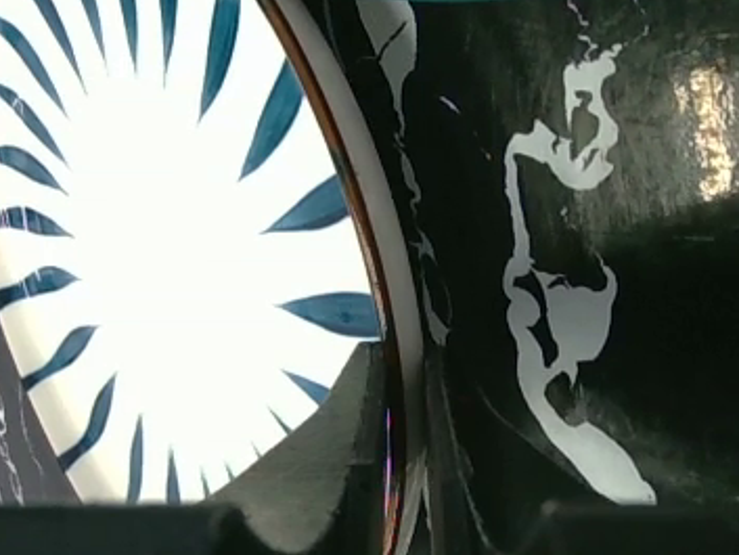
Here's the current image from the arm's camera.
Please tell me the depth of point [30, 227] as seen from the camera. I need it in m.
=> About 0.263 meters.
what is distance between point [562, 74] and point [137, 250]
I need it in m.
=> About 0.140 meters.
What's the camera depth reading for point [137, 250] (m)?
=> About 0.227 meters.
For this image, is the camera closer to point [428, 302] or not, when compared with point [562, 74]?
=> No.
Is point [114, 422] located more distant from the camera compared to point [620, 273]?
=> Yes.
